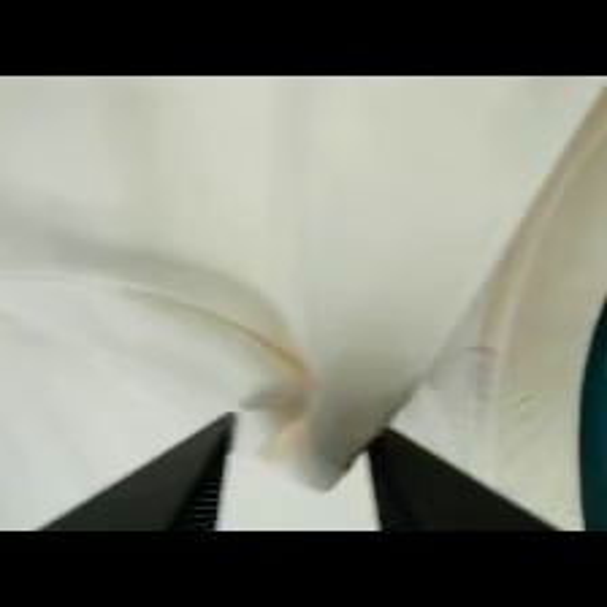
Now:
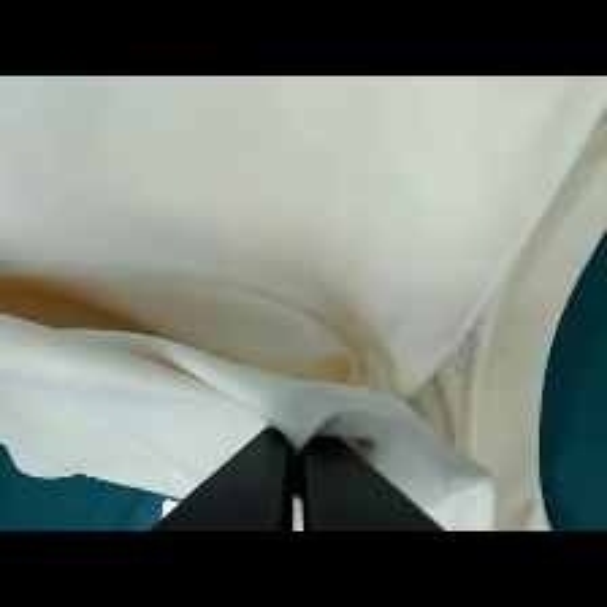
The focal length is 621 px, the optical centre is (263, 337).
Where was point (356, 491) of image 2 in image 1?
on the gripper
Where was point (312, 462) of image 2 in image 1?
on the gripper
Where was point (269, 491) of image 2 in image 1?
on the gripper
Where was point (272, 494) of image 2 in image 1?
on the gripper
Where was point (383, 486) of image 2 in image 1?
on the gripper
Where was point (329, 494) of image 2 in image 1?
on the gripper
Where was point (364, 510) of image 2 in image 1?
on the gripper
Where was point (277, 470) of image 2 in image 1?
on the gripper
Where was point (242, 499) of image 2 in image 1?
on the gripper
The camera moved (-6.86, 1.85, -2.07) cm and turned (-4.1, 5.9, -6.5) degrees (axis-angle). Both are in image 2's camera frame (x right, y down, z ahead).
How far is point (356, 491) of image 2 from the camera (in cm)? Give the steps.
Match in image 1: it moves with the camera, so can't triangulate
Depth ≈ 11.8 cm
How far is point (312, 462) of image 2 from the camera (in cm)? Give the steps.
Match in image 1: it moves with the camera, so can't triangulate
Depth ≈ 13.6 cm
